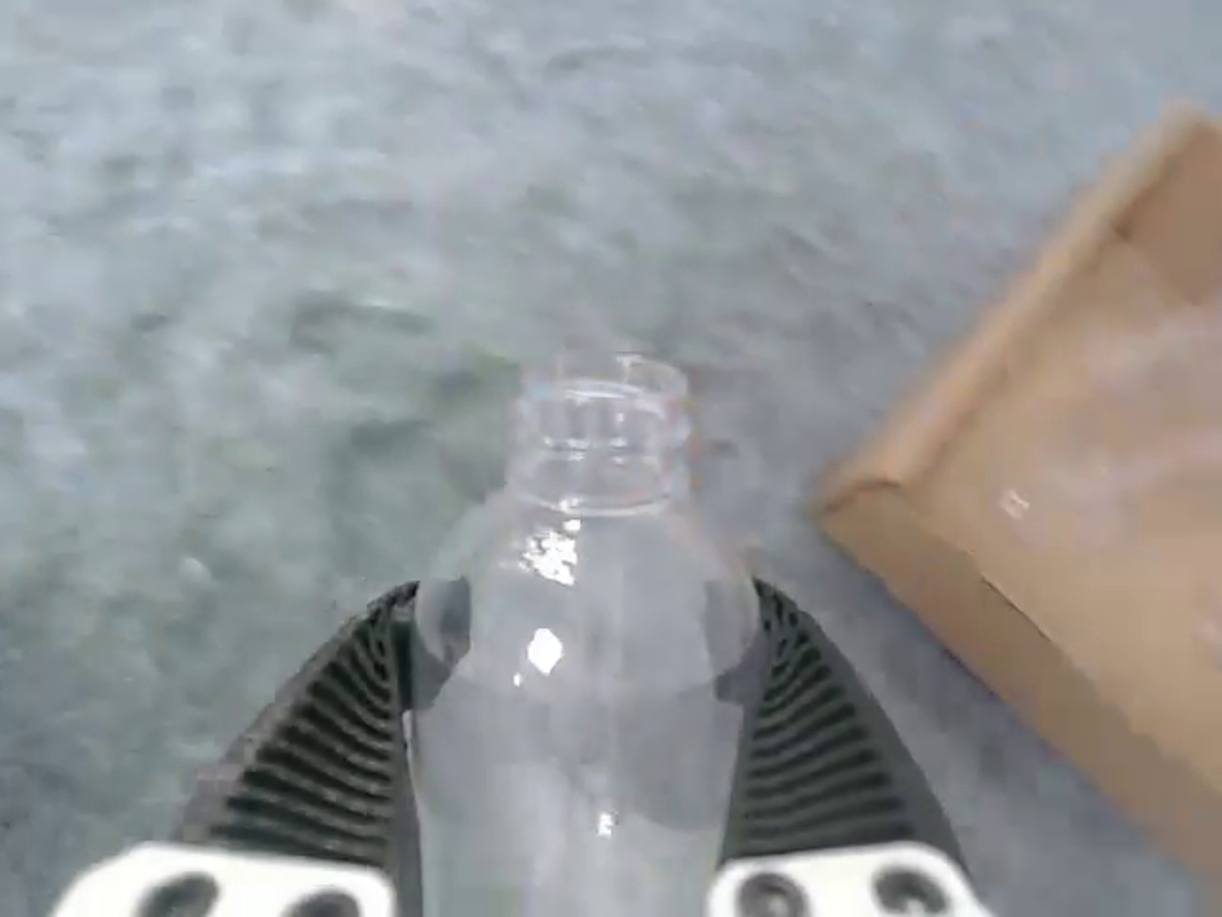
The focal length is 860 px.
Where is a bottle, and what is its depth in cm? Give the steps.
Pixel: (587, 648)
Edge pixels: (415, 636), (758, 636)
Span in the image = 758 − 415 = 343 px
Physical span ≈ 4.6 cm
Depth = focal length × physical span ÷ span in the image = 860 × 4.6 ÷ 343 = 11.5 cm
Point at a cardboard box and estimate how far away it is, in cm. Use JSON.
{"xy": [1033, 505], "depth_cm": 28.0}
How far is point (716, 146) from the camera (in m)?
0.28
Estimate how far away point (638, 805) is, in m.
0.11
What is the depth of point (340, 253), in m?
0.25
